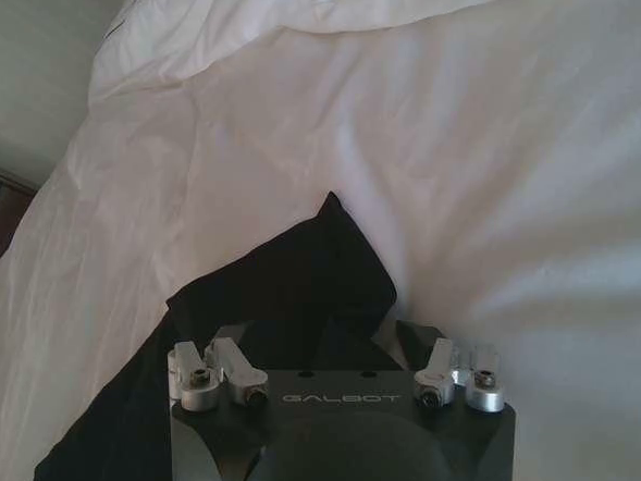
Input: What's the camera-distance offset of the spot at pixel (331,11) beyond the spot at pixel (421,145) in cm? Return JSON.
Output: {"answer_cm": 9.4}
Input: What's the camera-distance offset of the spot at pixel (157,130) beyond the spot at pixel (157,306) in cm? Return JSON.
Output: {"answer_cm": 22.5}
Input: What's the camera-distance offset of the spot at pixel (42,32) beyond the spot at pixel (603,147) in cm? Return JSON.
Output: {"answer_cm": 260.3}
Input: Depth of the spot at pixel (23,239) from the viewer in cm? Return JSON.
Output: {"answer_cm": 104.1}
Input: Estimate how far the spot at pixel (603,147) lies from the spot at pixel (157,130) in the physical scene. Use cm. Return JSON.
Output: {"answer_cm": 56.4}
Input: Measure the straight-line distance from the spot at pixel (42,32) to the spot at pixel (421,145). Use cm. Return JSON.
Output: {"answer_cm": 345.6}
